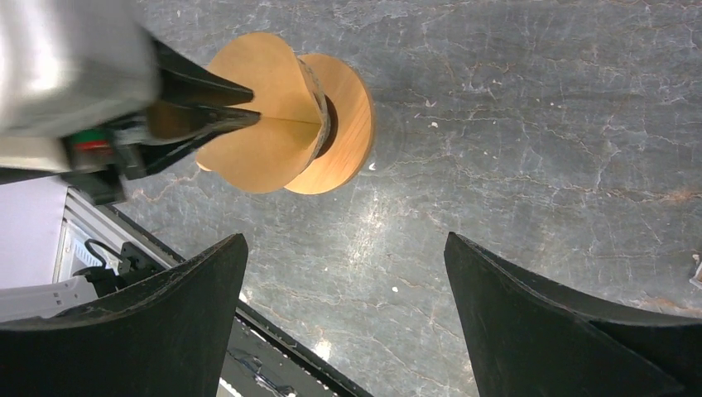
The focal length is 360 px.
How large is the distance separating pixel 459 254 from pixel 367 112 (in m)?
0.18

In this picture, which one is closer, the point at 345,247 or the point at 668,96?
the point at 668,96

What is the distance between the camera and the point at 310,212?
1.597 ft

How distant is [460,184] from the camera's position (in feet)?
1.30

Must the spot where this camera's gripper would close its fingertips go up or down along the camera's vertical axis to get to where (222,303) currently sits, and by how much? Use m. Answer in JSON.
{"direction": "down", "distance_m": 0.018}

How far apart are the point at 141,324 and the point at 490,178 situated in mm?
369

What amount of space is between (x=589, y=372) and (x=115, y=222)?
2.610ft

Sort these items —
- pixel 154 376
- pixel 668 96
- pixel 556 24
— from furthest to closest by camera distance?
pixel 556 24 > pixel 668 96 > pixel 154 376

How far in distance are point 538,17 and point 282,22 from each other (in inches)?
12.28

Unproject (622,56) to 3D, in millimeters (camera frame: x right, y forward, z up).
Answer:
(250, 324, 131)

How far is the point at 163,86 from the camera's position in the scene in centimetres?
17.7

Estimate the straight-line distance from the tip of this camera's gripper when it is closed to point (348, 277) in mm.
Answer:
332

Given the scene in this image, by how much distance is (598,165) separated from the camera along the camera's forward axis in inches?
13.38

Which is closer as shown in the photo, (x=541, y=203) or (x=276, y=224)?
(x=541, y=203)

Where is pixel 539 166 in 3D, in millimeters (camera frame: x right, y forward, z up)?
(193, 362, 33)

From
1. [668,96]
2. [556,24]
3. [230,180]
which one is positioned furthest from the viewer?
[556,24]

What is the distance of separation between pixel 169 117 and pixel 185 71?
0.093 feet

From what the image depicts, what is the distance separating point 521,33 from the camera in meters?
0.36

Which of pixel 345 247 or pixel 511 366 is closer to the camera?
pixel 511 366

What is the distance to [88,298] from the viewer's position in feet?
1.61

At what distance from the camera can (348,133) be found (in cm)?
29.1

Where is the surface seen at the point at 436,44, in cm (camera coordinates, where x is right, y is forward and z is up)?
(9.7, 39.5, 17.2)

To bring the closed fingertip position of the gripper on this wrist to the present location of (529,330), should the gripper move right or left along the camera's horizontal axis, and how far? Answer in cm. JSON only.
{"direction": "right", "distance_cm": 4.3}

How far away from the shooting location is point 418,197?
0.42 meters

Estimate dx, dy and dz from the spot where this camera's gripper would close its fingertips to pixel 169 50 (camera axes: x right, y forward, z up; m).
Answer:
(-0.086, 0.023, 0.090)

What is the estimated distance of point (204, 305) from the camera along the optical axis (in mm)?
105

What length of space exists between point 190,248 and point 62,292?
182 millimetres
